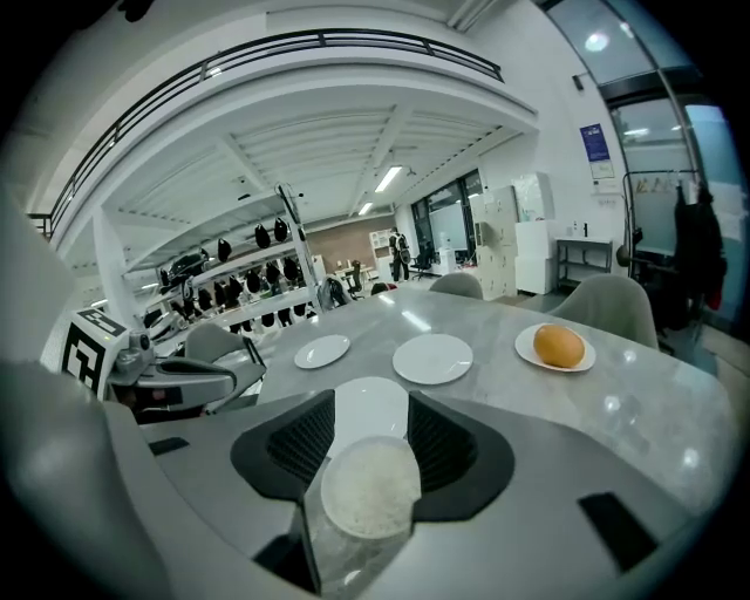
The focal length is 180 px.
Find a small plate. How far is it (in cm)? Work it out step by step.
Position in the image: (329, 348)
Edge pixels: (297, 364), (347, 339)
Size in pixels = sqrt((347 - 297)**2 + (364 - 339)**2) = 56 px
Actual size ~ 15.0 cm
Depth = focal length * actual size / size in pixels = 180 * 15.0 / 56 = 48.2 cm
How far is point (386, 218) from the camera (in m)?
4.991
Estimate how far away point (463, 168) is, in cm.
287.8
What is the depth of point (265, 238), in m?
1.639
